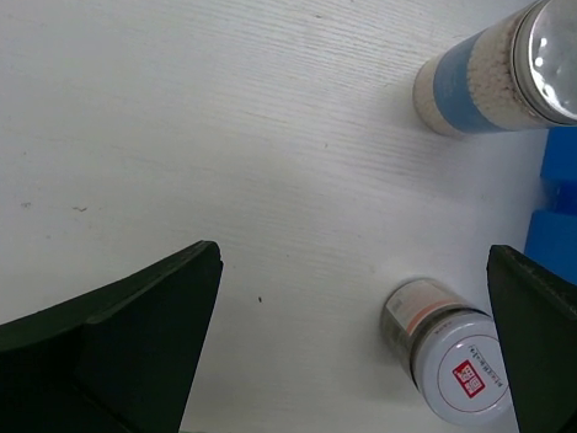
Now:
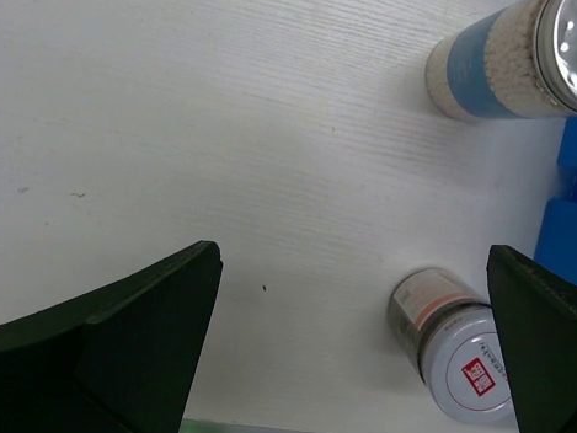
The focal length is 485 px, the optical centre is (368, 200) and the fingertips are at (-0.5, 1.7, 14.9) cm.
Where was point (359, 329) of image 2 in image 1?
[353, 339]
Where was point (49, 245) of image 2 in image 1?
[51, 258]
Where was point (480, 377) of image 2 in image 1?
[470, 379]
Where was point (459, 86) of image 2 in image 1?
[445, 102]
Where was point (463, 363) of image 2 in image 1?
[453, 366]
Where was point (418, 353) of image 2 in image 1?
[411, 358]
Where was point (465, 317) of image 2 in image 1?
[455, 321]
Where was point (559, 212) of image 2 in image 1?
[543, 222]
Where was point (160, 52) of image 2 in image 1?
[160, 72]
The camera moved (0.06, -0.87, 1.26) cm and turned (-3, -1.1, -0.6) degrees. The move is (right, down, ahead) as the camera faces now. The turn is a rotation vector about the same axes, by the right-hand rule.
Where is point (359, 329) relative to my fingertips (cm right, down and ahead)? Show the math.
In image 1: (353, 339)
Lens distortion: small
Without the rotation = (353, 339) rotated by (3, 1.1, 0.6) degrees = (361, 312)
Parallax in y = 312 - 329 = -17 px
Pixels from centre = 312 - 200 = 112 px
Depth = (focal length · move down - pixels from centre · move ahead) / parallax = (485 · (-0.87) - 112 · 1.26) / (-17) = (-421.95 - 141.12) / (-17) = -563.07 / (-17) = 33.1 cm
Right of the camera = (x - centre x) · depth / focal length = (359 - 368) · 33.1 / 485 = -0.6 cm
Down from the camera = (y - centre y) · depth / focal length = (329 - 200) · 33.1 / 485 = 8.8 cm
Offset = (right, down, depth) - fingertips = (-0.6, 8.8, 33.1) - (-0.5, 1.7, 14.9) = (-0.1, 7.1, 18.2) cm
Between the fingers? no
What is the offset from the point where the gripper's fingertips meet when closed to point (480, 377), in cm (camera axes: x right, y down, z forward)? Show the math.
In image 1: (470, 379)
Lens distortion: small
Without the rotation = (470, 379) rotated by (3, 1.1, 0.6) degrees = (476, 352)
Parallax in y = 352 - 377 = -25 px
Pixels from centre = 352 - 200 = 152 px
Depth = (focal length · move down - pixels from centre · move ahead) / parallax = (485 · (-0.87) - 152 · 1.26) / (-25) = (-421.95 - 191.52) / (-25) = -613.47 / (-25) = 24.5 cm
Right of the camera = (x - centre x) · depth / focal length = (480 - 368) · 24.5 / 485 = 5.7 cm
Down from the camera = (y - centre y) · depth / focal length = (377 - 200) · 24.5 / 485 = 8.9 cm
Offset = (right, down, depth) - fingertips = (5.7, 8.9, 24.5) - (-0.5, 1.7, 14.9) = (6.2, 7.2, 9.6) cm
Between the fingers? no
